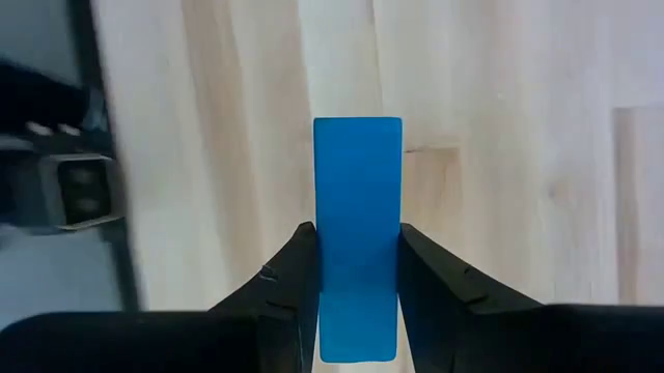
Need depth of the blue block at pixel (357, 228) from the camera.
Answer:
Roughly 10 centimeters.
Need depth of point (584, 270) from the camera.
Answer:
Roughly 20 centimeters.
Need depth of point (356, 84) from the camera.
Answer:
Roughly 21 centimeters.
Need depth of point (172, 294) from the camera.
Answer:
Roughly 24 centimeters.
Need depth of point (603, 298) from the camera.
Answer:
Roughly 20 centimeters.
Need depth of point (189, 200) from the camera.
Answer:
Roughly 23 centimeters.
